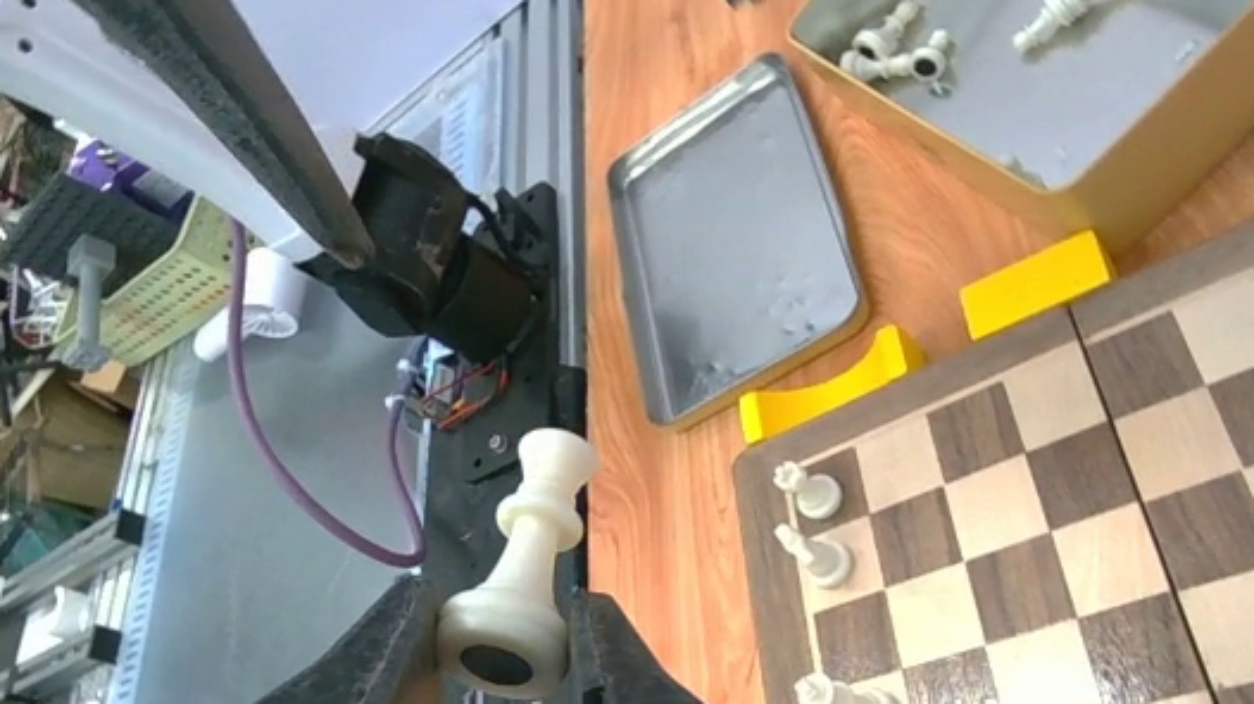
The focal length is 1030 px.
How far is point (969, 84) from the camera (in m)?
0.46
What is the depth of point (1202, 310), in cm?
32.6
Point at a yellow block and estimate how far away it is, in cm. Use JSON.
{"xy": [776, 410], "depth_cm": 44.3}
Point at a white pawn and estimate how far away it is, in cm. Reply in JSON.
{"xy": [503, 636], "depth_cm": 13.2}
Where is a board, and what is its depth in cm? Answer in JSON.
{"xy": [1155, 522], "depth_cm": 31.4}
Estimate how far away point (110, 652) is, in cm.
85.4
